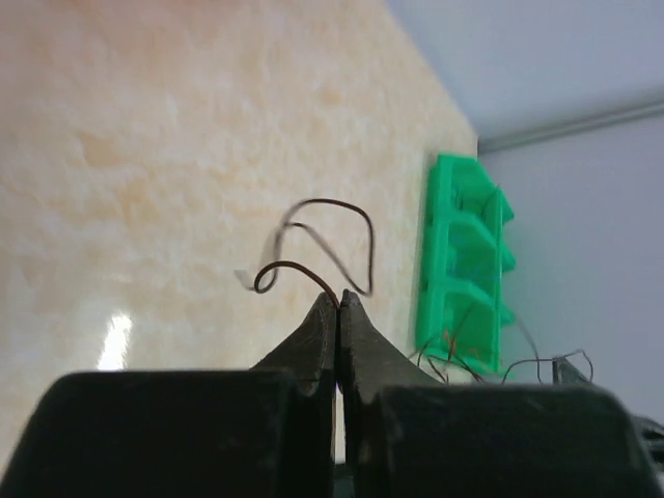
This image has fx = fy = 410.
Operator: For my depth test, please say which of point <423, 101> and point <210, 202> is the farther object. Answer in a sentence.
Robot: Point <423, 101> lies farther out.
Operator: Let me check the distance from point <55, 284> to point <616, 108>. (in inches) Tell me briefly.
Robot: About 41.4 in apart.
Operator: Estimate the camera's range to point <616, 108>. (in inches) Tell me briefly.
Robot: About 34.3 in from the camera.
